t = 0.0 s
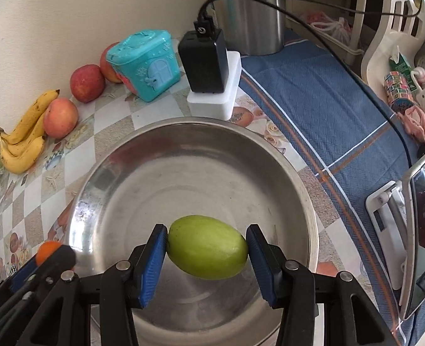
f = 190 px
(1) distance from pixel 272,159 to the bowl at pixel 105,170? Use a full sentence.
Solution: The segment joining pixel 272,159 and the bowl at pixel 105,170 has a length of 167 millimeters.
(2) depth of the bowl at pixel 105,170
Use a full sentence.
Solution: The estimated depth of the bowl at pixel 105,170 from the camera is 184 millimeters.
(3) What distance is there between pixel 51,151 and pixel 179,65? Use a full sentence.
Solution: The Euclidean distance from pixel 51,151 to pixel 179,65 measures 276 millimeters.
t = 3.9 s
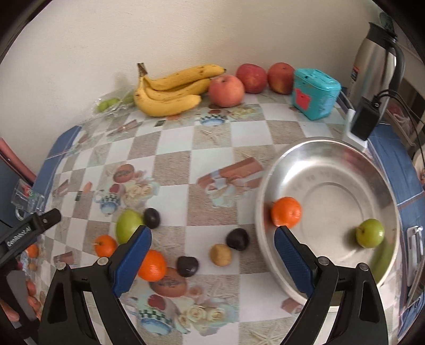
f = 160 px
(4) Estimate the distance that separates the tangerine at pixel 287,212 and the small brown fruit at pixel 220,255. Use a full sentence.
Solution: The tangerine at pixel 287,212 and the small brown fruit at pixel 220,255 are 84 millimeters apart.
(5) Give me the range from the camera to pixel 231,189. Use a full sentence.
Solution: In this image, the depth of pixel 231,189 is roughly 217 millimeters.
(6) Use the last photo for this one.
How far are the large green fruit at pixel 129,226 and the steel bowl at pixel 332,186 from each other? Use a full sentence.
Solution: From the large green fruit at pixel 129,226 to the steel bowl at pixel 332,186 it is 284 millimeters.
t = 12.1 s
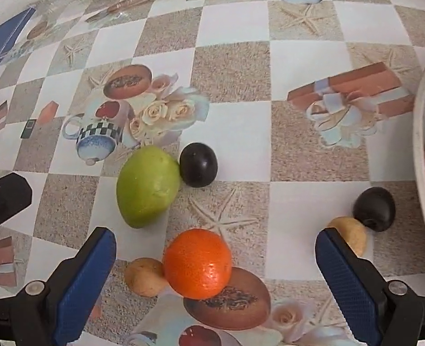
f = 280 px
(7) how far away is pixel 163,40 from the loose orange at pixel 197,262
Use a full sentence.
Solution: A string stretched from the loose orange at pixel 197,262 to pixel 163,40 would measure 210 millimeters.
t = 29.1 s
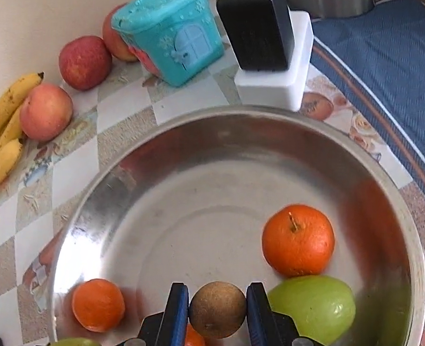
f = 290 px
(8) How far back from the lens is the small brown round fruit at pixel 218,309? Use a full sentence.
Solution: In this image, the depth of the small brown round fruit at pixel 218,309 is roughly 108 millimeters.
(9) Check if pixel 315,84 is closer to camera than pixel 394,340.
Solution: no
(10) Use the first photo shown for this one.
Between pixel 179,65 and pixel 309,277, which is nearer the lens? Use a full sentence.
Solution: For pixel 309,277 versus pixel 179,65, closer to the camera is pixel 309,277.
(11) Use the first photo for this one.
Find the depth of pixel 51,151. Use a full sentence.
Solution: Pixel 51,151 has a depth from the camera of 258 millimeters.
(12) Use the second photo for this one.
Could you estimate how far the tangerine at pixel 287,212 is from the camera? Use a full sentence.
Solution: The range from the camera to the tangerine at pixel 287,212 is 160 millimeters.
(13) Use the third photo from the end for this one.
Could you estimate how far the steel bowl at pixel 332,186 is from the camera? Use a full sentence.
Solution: Along the camera's viewing axis, the steel bowl at pixel 332,186 is 191 millimeters out.
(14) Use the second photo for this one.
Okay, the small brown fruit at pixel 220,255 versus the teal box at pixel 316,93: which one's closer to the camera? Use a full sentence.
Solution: The small brown fruit at pixel 220,255 and the teal box at pixel 316,93 differ in depth, and the closer of them is the small brown fruit.
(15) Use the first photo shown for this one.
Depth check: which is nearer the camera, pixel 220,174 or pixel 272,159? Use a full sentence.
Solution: Depth-wise, of pixel 220,174 and pixel 272,159, the nearer is pixel 272,159.
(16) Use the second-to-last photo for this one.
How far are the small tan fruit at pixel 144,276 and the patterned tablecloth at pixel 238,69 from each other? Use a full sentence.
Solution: The estimated distance from the patterned tablecloth at pixel 238,69 to the small tan fruit at pixel 144,276 is 165 millimeters.
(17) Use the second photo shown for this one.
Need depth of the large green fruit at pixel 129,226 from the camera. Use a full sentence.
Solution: The camera's distance to the large green fruit at pixel 129,226 comes out to 179 millimeters.
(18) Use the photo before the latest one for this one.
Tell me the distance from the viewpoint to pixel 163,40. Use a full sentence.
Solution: Along the camera's viewing axis, pixel 163,40 is 245 millimeters out.
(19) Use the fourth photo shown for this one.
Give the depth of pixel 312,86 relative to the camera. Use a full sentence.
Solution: The range from the camera to pixel 312,86 is 224 millimeters.
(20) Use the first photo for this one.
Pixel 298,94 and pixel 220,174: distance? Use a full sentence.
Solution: The Euclidean distance from pixel 298,94 to pixel 220,174 measures 153 millimeters.
